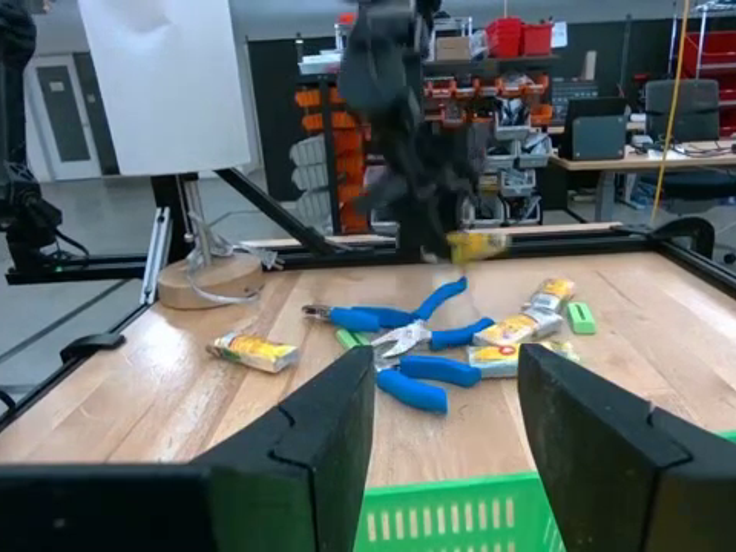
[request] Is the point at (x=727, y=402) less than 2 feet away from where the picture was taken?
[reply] yes
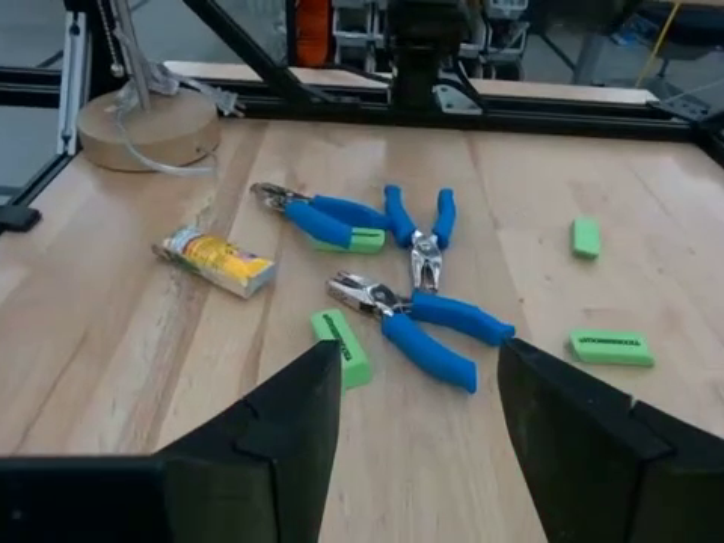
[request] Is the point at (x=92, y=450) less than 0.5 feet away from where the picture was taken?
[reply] no
